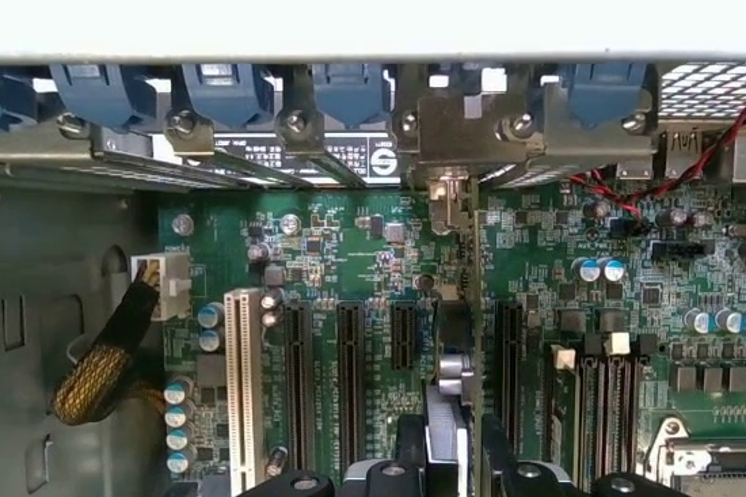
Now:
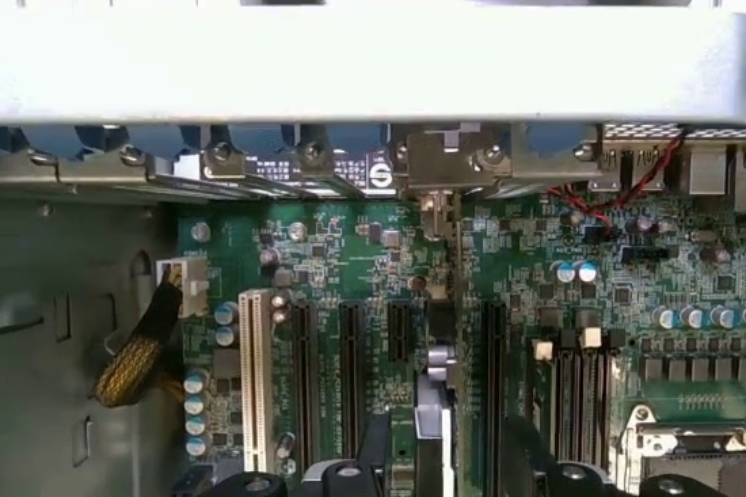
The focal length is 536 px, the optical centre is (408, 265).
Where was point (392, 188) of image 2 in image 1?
[396, 175]
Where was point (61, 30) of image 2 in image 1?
out of view
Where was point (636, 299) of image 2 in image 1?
[667, 300]
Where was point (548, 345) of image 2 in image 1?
[571, 352]
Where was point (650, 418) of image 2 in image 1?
[681, 433]
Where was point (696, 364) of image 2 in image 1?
[734, 373]
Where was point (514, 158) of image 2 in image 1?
[548, 131]
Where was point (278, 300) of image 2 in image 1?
[269, 301]
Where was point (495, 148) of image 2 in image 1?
[526, 117]
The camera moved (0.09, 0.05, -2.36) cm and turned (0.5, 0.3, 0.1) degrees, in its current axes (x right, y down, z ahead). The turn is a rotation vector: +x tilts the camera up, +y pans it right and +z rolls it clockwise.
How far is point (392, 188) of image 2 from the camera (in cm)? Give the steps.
In image 1: (396, 175)
Lens distortion: small
Without the rotation = (396, 175) rotated by (-0.5, -0.3, -0.1) degrees = (393, 180)
Parallax in y = 180 - 188 = -8 px, too small to triangulate
Estimated depth: about 22.5 cm
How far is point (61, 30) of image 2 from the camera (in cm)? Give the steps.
In image 1: out of view, so can't triangulate
Estimated depth: about 7.5 cm
